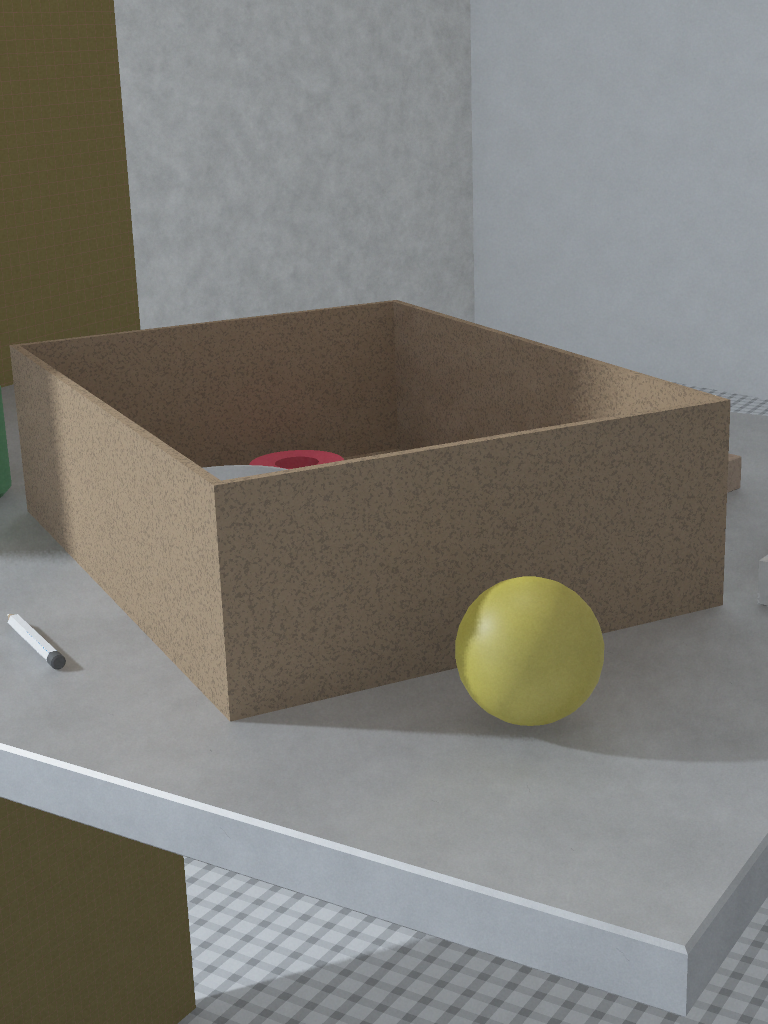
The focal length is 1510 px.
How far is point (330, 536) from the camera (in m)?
0.73
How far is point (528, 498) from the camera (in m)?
0.78
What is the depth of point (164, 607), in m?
0.81
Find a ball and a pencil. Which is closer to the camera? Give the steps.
Ball: pixel (529, 651), depth ≈ 68.3 cm
Pencil: pixel (37, 642), depth ≈ 82.2 cm
Depths: 68.3 < 82.2
Answer: ball
